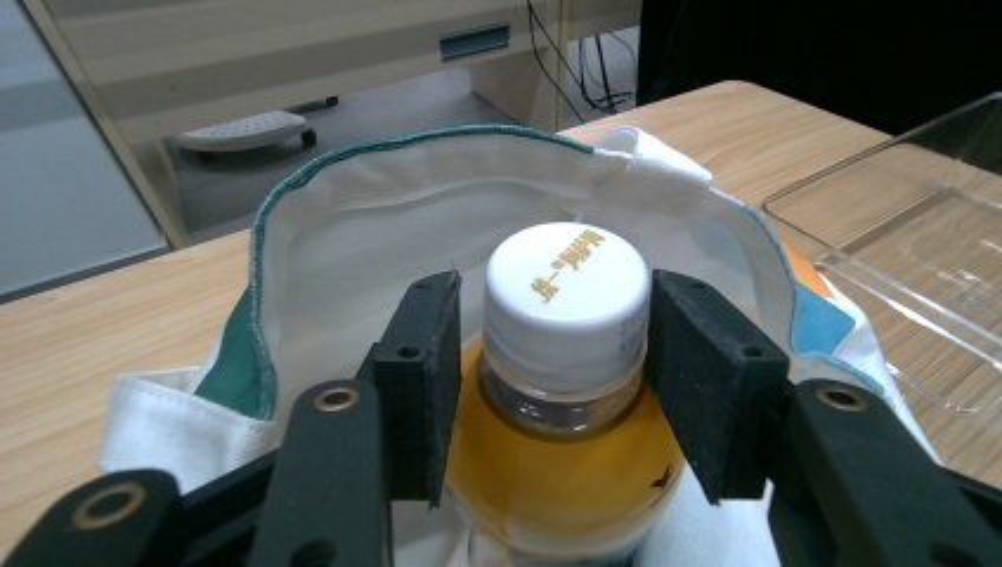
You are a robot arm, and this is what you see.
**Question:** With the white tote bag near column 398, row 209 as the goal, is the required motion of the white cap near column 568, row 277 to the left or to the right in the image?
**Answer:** left

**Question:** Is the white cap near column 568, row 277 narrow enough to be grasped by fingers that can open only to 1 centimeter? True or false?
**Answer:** false

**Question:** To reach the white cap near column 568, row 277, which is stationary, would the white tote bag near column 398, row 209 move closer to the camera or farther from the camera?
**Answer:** closer

